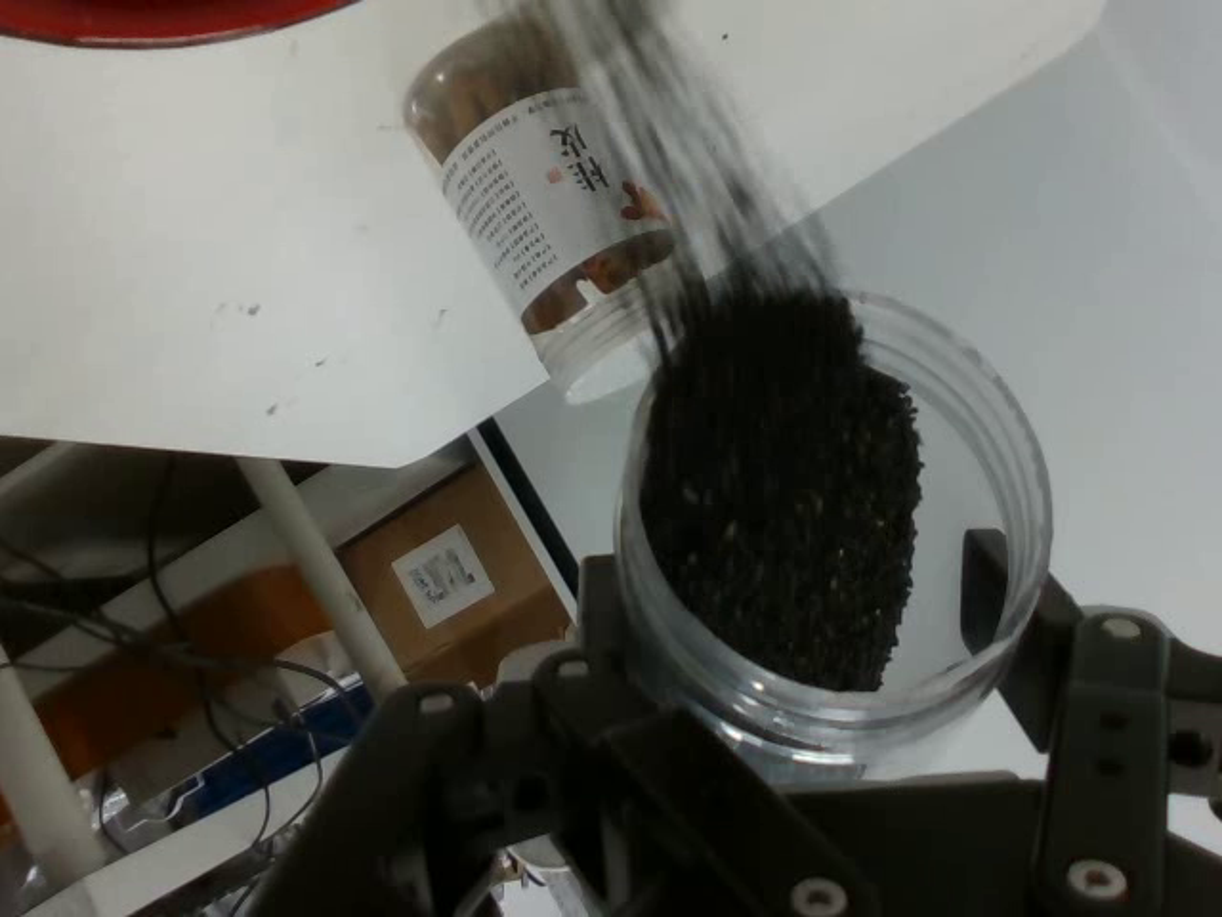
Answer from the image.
Q1. Give me the range from the camera to the jar at x=566, y=228. A rough figure will do.
A1. That's 0.37 metres.

Q2. Find the true width of the jar at x=566, y=228. A rough figure will do.
A2. About 0.06 metres.

Q3. I'd like the real length of the jar at x=566, y=228, please. A rough figure will do.
A3. It comes to about 0.12 metres.

